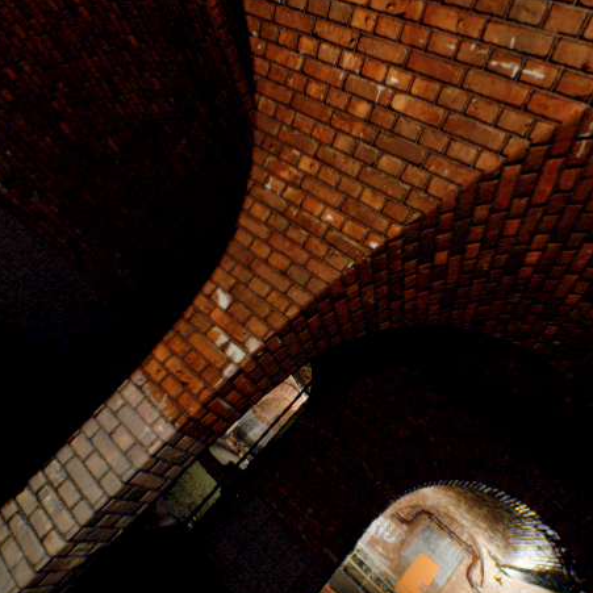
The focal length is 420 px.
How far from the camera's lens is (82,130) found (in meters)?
5.83

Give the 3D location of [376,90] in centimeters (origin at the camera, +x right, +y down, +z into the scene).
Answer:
(42, -105, 225)

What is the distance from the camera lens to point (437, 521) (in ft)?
59.3

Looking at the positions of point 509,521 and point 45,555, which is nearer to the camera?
point 45,555

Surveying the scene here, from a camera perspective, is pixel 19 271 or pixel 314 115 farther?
pixel 19 271

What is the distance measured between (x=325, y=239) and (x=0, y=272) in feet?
19.1

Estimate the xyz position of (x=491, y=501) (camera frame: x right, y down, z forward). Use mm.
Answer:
(5138, 5410, 10331)

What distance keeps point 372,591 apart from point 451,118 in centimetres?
2006

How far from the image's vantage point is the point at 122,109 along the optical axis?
5.68 meters

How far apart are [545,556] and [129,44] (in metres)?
13.0

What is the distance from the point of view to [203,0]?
147 inches

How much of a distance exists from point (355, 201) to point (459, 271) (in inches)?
33.0

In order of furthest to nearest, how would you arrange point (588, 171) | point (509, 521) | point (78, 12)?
1. point (509, 521)
2. point (78, 12)
3. point (588, 171)

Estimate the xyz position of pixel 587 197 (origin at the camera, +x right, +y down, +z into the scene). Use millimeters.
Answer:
(1450, -483, 2057)

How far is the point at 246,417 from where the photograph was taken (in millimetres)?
28416

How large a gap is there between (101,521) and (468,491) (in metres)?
11.7

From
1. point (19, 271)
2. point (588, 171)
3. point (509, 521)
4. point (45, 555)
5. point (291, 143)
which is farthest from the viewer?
point (509, 521)

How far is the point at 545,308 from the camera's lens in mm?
2941

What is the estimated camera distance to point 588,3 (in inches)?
63.5

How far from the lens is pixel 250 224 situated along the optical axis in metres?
2.64

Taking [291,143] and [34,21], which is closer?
[291,143]

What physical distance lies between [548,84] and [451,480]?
5.92 m

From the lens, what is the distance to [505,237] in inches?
92.4
